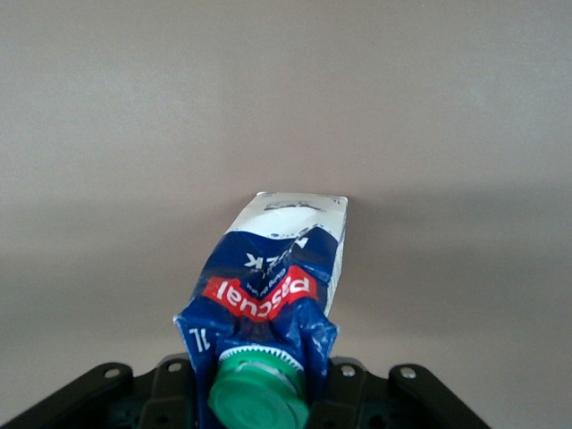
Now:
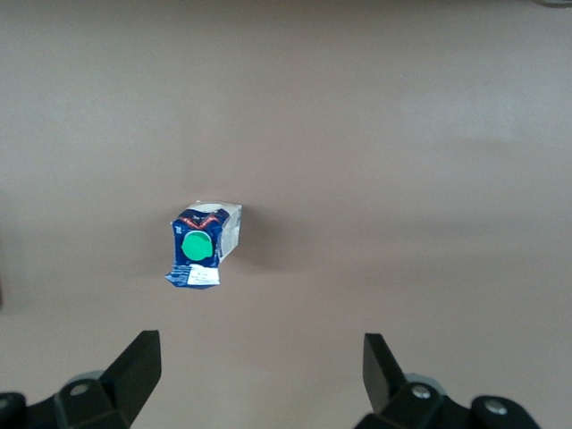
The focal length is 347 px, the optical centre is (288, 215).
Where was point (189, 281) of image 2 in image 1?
out of view
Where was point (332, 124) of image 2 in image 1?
[533, 34]
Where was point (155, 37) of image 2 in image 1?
out of view
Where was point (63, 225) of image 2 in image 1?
[22, 243]
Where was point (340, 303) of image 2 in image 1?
[518, 389]
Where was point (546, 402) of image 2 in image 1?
out of view
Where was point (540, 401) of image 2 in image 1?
out of view
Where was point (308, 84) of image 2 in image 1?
out of view
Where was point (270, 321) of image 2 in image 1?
hidden
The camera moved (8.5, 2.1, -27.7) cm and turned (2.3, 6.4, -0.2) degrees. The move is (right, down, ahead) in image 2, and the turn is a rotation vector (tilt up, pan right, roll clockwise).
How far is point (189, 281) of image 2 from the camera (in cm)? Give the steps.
Same point in image 1: out of view, so can't triangulate
Depth ≈ 40.0 cm
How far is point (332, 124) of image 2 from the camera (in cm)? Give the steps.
Same point in image 1: (533, 34)
Lens distortion: small
Without the rotation = (533, 34) rotated by (-2.3, -6.4, 0.2) degrees = (476, 63)
Disparity in x = 476 − 332 = 144 px
Pixels from centre = 476 − 288 = 188 px
Depth = (focal length × move right − pixels from centre × move ahead) / disparity = (347 × 8.5 − 188 × (-27.7)) / 144 = (2949.5 − (-5207.6)) / 144 = 8157.1 / 144 = 56.6 cm
